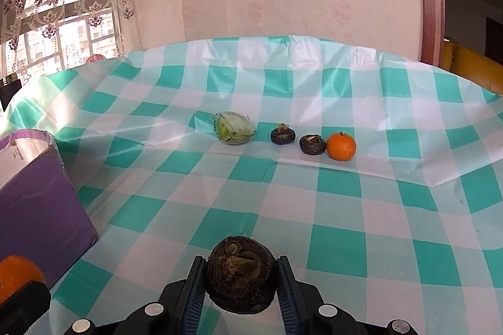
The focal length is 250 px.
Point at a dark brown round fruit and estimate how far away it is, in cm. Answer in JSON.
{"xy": [242, 281], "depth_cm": 10.5}
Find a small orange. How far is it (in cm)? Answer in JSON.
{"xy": [342, 147], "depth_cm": 31.7}
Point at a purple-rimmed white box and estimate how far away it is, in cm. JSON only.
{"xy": [38, 217], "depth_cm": 16.7}
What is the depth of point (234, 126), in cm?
35.9
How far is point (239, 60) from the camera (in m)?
0.418
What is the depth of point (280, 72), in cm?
40.3
